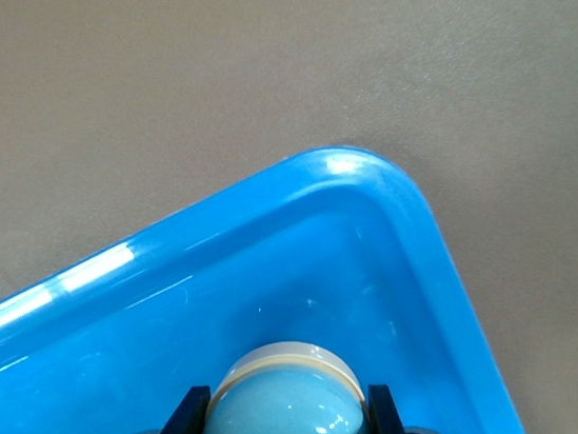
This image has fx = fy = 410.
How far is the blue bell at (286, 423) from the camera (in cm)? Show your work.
Actual size ≈ 5.2 cm
Edges: (205, 423), (367, 423)
Size in the image = 367 − 205 = 162 px
Distance = focal length × actual size ÷ size in the image = 410 × 5.2 ÷ 162 = 13.2 cm
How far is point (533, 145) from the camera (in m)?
0.18
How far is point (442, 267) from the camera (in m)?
0.15
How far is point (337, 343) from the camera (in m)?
0.18
